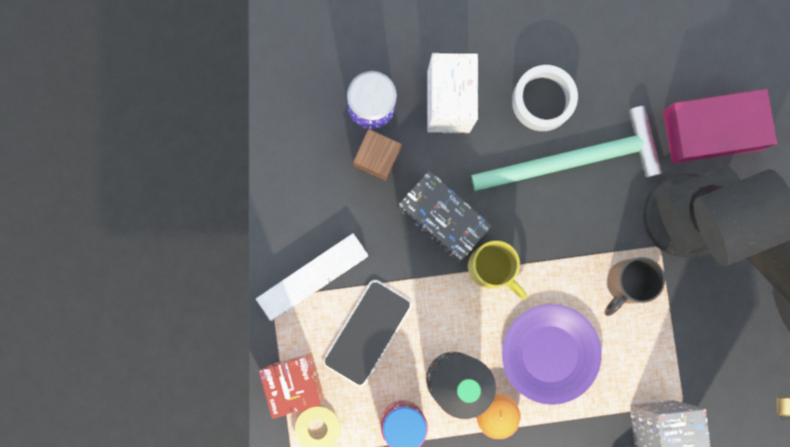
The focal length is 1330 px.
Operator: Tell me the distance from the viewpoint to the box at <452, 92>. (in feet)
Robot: about 6.5 feet
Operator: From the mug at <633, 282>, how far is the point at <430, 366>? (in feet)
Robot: about 1.2 feet
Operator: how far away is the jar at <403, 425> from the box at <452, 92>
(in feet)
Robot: about 1.6 feet
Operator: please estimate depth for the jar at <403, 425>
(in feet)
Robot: about 6.5 feet
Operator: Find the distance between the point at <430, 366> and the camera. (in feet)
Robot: about 6.7 feet
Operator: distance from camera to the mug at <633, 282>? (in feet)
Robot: about 6.9 feet
